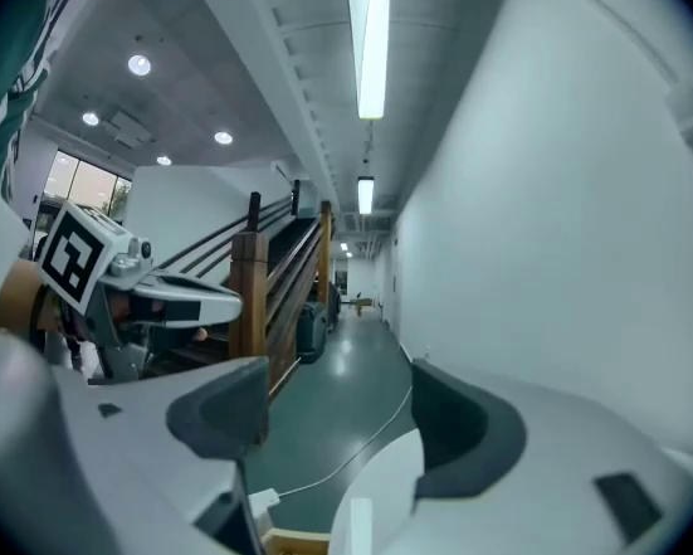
[request] How far is the point at 478,247 from where the picture was taken?
[reply] About 0.91 meters.
[request] How far is the point at 379,342 from where the picture was taken?
[reply] About 3.15 meters.
[request] How far is the point at 304,199 from where the picture was taken?
[reply] About 4.95 meters.
[request] How far is the point at 354,278 from where the picture was taken?
[reply] About 4.91 meters.
[request] How far is the point at 388,350 from where the picture was taken?
[reply] About 2.81 meters.
[request] How far is the point at 345,369 from where the picture was taken?
[reply] About 2.18 meters.
[request] how far is the point at 345,369 from the point at 379,342 in real life
[reply] About 1.13 meters.
